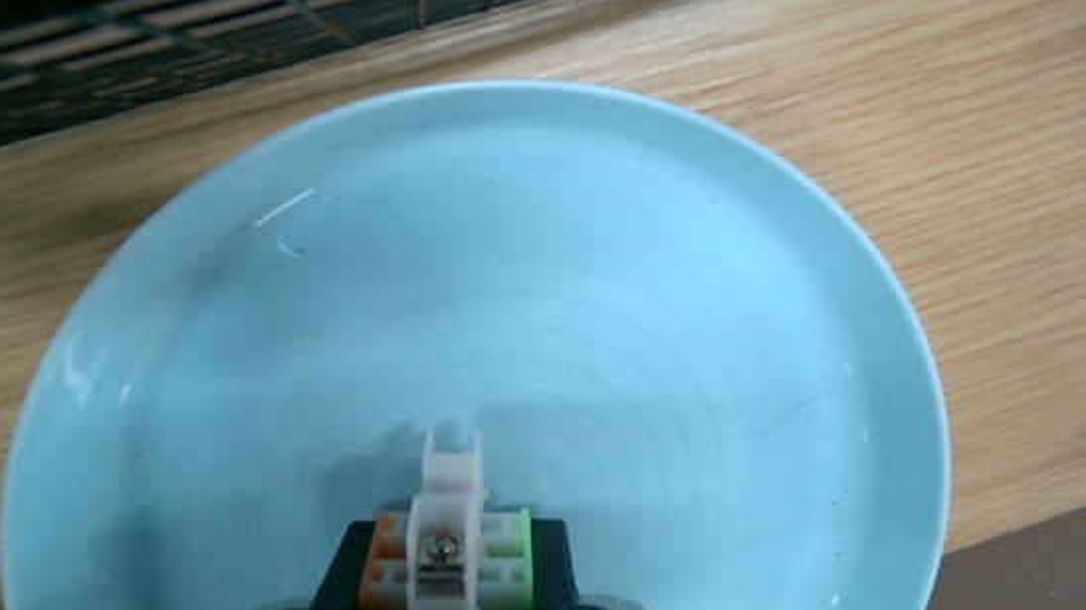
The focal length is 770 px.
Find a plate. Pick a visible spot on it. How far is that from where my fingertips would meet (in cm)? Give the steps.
Where the fingertips would meet: pixel (457, 566), depth ≈ 16.4 cm
Plate: pixel (575, 276), depth ≈ 15.6 cm
Ahead = object depth - fingertip depth = 15.6 - 16.4 = -0.8 cm
Right of the fingertips ≈ 2.4 cm
Down from the fingertips ≈ -6.2 cm
Total distance = √(ahead² + right² + down²) = √((-0.8)² + 2.4² + (-6.2)²) = 6.7 cm
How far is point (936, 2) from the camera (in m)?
0.157
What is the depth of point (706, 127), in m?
0.141
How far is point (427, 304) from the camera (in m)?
0.153
